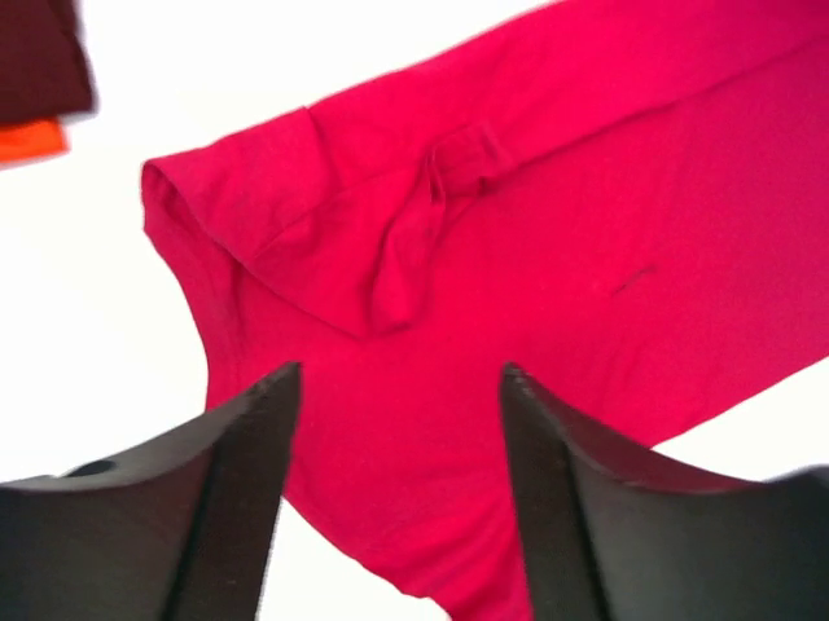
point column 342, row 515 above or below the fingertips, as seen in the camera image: Below.
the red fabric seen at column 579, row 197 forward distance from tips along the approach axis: 23 cm.
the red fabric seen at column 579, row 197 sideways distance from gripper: Right: 12 cm.
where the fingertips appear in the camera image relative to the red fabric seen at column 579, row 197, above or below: Below.
